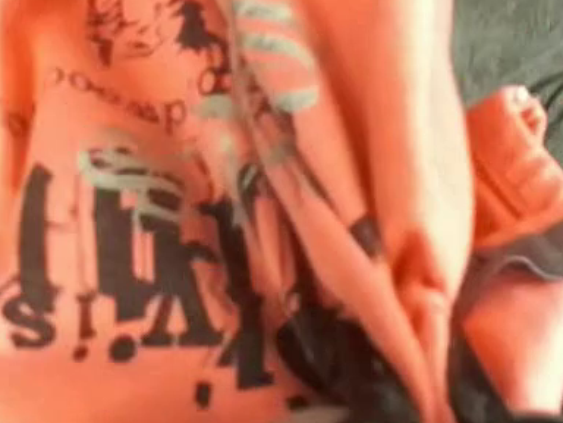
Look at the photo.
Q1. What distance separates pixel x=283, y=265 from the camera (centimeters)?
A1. The depth is 15.9 cm.

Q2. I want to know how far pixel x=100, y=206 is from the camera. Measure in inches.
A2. It's about 6.5 in away.

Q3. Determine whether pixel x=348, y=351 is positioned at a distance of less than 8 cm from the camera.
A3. No

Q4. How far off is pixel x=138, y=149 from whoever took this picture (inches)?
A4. Its depth is about 6.7 in.

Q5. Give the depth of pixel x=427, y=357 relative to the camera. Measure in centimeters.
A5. I'd estimate 14.3 cm.

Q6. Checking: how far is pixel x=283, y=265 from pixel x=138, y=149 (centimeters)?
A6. ~3.1 cm

